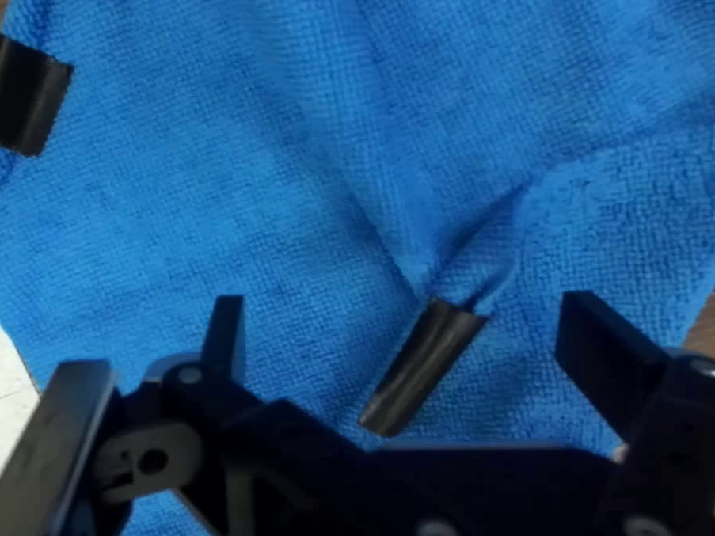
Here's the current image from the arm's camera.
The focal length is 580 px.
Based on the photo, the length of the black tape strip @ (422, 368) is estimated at 5.1 cm.
